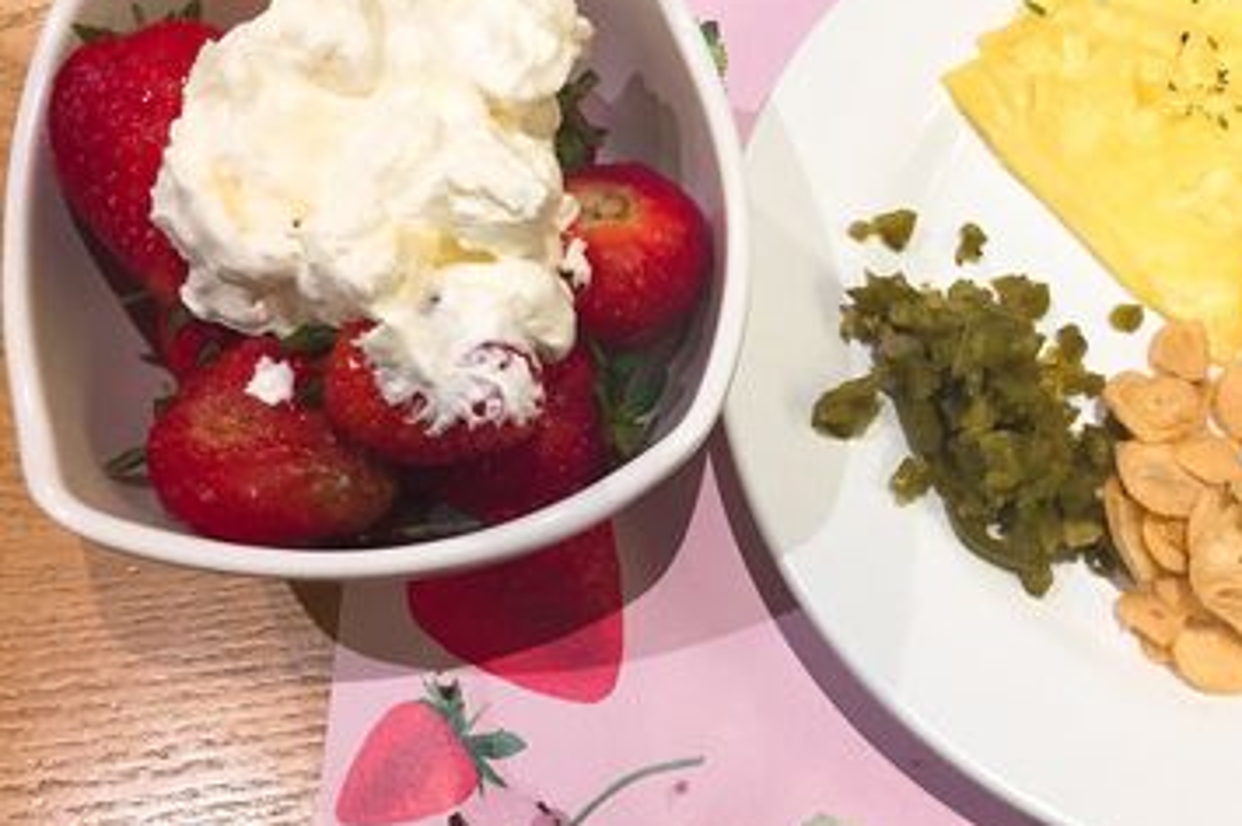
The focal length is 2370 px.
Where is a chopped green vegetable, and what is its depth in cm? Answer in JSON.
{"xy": [984, 418], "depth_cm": 43.6}
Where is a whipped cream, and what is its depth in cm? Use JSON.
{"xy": [390, 166], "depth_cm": 36.1}
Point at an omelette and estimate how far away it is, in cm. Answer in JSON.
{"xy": [1159, 127], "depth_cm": 49.6}
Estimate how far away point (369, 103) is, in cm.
37.0
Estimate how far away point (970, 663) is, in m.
0.42
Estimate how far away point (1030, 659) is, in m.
0.43
